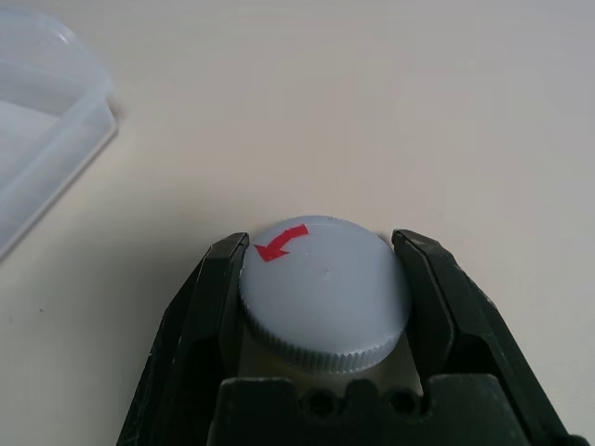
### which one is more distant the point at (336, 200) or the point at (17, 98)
point at (17, 98)

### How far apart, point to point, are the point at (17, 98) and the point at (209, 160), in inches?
4.9

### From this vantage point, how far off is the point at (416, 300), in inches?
4.0

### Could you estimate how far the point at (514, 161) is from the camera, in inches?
6.2

